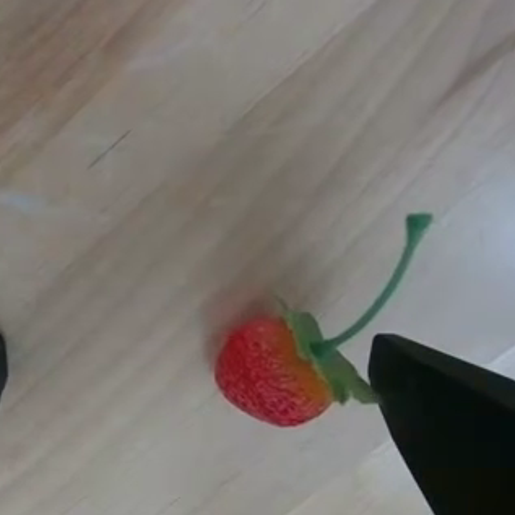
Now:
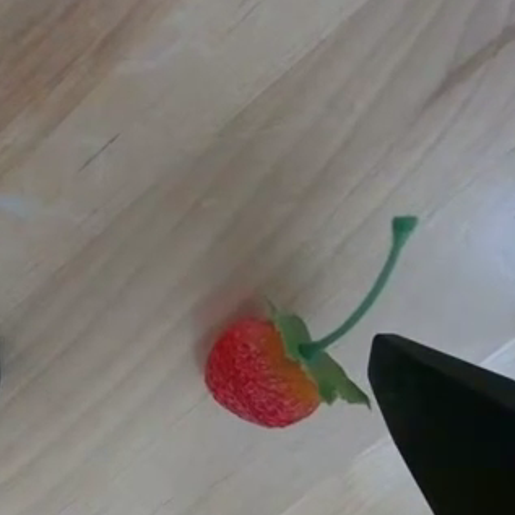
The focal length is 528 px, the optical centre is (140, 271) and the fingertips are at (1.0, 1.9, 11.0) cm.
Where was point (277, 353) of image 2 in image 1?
[289, 351]
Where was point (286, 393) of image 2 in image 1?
[298, 392]
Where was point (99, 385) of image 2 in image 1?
[107, 384]
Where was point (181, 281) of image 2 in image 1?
[190, 279]
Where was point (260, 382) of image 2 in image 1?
[271, 381]
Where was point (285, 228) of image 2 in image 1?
[295, 226]
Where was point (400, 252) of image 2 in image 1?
[415, 250]
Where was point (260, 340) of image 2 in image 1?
[272, 338]
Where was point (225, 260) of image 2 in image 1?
[236, 258]
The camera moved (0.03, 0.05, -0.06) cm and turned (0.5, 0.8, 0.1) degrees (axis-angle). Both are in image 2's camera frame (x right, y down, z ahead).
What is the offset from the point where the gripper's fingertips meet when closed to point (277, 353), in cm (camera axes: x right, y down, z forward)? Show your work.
In image 1: (289, 351)
Lens distortion: small
Corrected for the turn = (289, 351) rotated by (-0.5, -0.8, -0.1) degrees = (281, 355)
Parallax in x = 281 - 277 = 4 px, too small to triangulate
Depth ~ 10.6 cm
Right of the camera = (x - centre x) * depth / focal length = (277 - 140) * 10.6 / 528 = 2.8 cm
Down from the camera = (y - centre y) * depth / focal length = (353 - 271) * 10.6 / 528 = 1.6 cm
Offset = (right, down, depth) - fingertips = (2.8, 1.6, 10.6) - (1.0, 1.9, 11.0) = (1.8, -0.3, -0.4) cm
Between the fingers? yes
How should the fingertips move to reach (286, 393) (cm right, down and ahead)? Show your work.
In image 1: (298, 392)
Lens distortion: small
Corrected for the turn = (298, 392) rotated by (-0.5, -0.8, -0.1) degrees = (291, 396)
Parallax in x = 291 - 286 = 5 px, too small to triangulate
Depth ~ 10.4 cm
Right of the camera = (x - centre x) * depth / focal length = (286 - 140) * 10.4 / 528 = 2.9 cm
Down from the camera = (y - centre y) * depth / focal length = (393 - 271) * 10.4 / 528 = 2.4 cm
Offset = (right, down, depth) - fingertips = (2.9, 2.4, 10.4) - (1.0, 1.9, 11.0) = (1.9, 0.5, -0.6) cm
Between the fingers? yes
